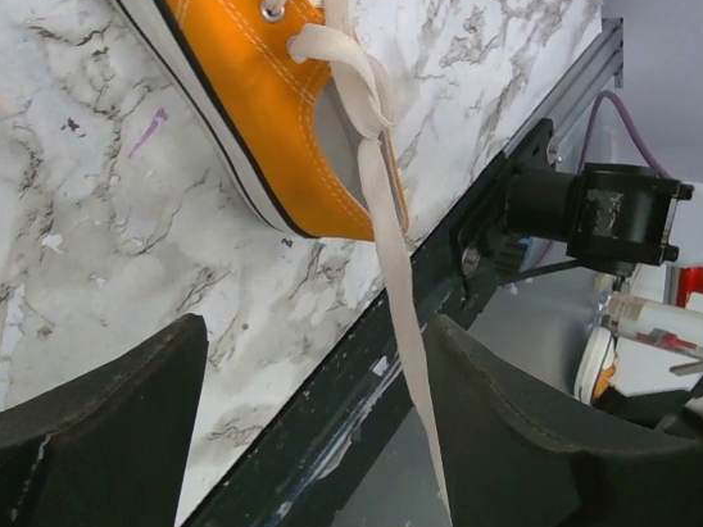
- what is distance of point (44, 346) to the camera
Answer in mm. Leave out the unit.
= 225
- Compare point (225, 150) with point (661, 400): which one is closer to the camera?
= point (661, 400)
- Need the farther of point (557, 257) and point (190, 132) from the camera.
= point (557, 257)
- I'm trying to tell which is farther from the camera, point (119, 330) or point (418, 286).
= point (418, 286)
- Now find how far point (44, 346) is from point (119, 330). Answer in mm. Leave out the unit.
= 33
